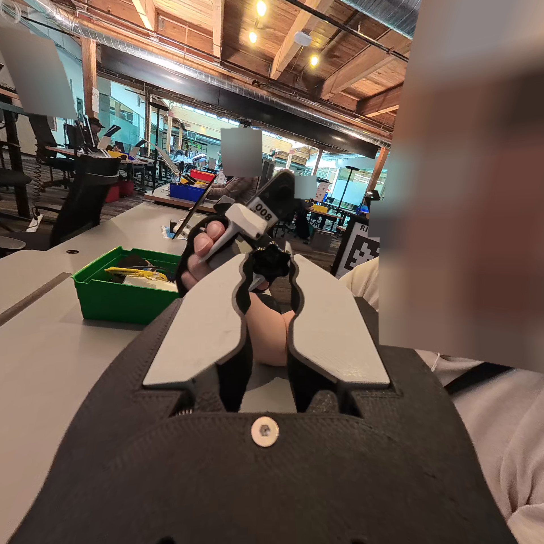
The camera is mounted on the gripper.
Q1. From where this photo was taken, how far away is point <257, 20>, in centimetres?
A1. 391.9

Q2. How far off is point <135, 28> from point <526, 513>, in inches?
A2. 278.8

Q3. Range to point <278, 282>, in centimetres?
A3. 268.9

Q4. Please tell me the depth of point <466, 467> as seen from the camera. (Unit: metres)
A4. 0.048

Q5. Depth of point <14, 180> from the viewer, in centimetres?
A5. 203.7

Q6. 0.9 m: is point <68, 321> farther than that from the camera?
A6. no

